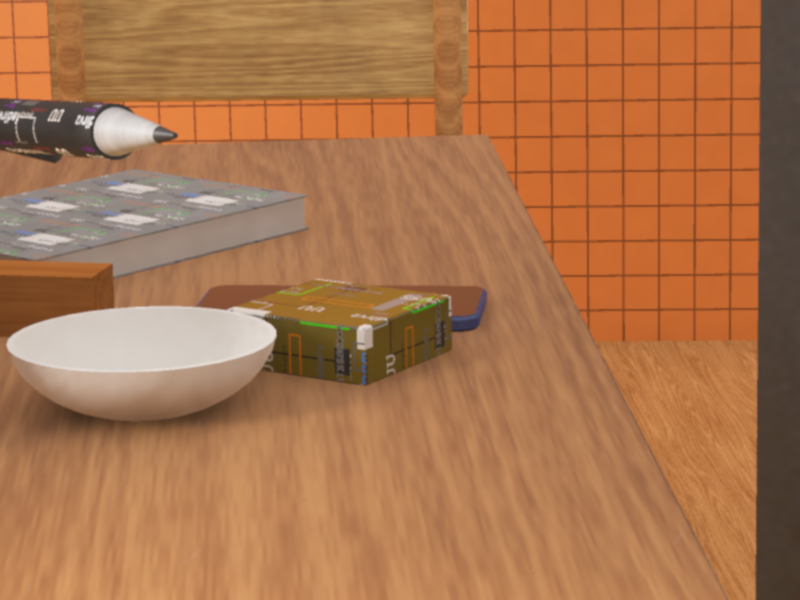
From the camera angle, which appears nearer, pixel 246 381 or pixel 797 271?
pixel 246 381

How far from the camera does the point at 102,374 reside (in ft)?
4.072

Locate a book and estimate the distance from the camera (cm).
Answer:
(142,220), 162.2 cm

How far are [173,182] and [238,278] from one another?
0.614 feet

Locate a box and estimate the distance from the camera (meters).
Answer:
(352, 330), 1.330 meters

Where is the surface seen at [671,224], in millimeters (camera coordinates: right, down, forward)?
(391, -109, 4027)

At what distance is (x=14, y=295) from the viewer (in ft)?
4.714

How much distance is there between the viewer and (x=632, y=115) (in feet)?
13.101

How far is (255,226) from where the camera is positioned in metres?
1.657

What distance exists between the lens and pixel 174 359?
1.348 m

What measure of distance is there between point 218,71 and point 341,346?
1.502 m

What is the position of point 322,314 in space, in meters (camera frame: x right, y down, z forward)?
(-0.038, 0.007, 1.355)

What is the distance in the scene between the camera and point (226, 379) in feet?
4.141

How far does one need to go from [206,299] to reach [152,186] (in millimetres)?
258

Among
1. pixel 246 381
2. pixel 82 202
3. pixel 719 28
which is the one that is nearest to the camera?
pixel 246 381

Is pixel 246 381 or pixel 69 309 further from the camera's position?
pixel 69 309

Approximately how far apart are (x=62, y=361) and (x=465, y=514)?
10.94 inches

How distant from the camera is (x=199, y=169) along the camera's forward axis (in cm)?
189.2

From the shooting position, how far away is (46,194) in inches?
67.14
